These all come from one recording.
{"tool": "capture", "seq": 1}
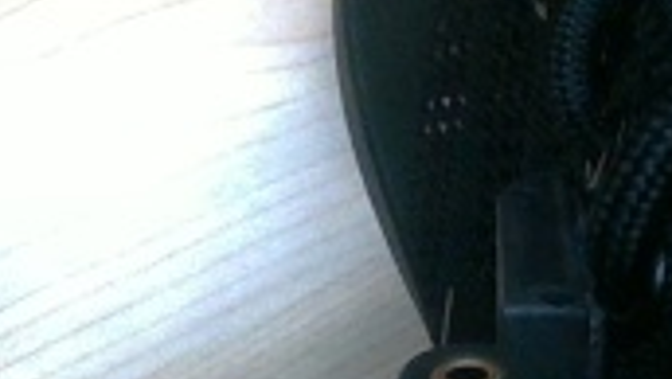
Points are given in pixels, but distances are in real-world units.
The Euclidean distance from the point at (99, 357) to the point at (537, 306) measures 11.5cm.
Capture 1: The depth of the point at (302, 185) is 17.4cm.
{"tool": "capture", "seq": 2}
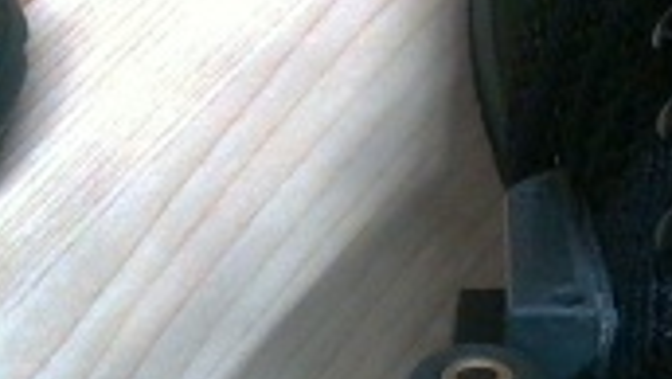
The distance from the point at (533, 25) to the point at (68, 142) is 10.3cm.
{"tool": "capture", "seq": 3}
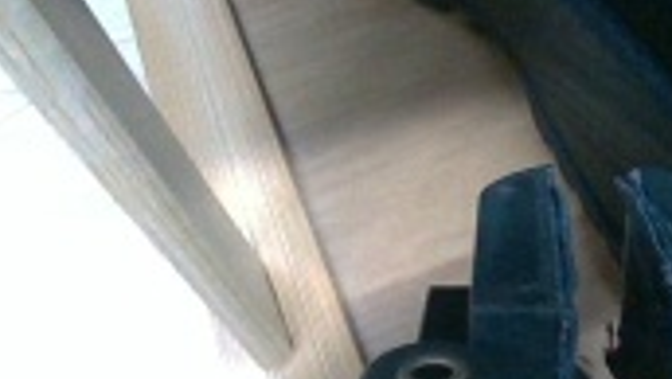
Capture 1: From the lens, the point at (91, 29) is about 19.1cm away.
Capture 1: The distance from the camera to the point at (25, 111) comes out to 18.9cm.
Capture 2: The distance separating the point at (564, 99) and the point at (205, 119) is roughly 9.1cm.
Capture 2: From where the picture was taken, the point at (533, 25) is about 12.6cm away.
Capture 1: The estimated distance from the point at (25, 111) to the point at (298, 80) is 5.6cm.
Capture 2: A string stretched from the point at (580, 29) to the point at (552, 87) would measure 1.0cm.
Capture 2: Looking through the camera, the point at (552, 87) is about 11.5cm away.
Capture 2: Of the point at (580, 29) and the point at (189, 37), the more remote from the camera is the point at (189, 37).
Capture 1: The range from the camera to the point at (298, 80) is 18.0cm.
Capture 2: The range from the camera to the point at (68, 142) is 18.5cm.
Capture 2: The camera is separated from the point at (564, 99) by 11.2cm.
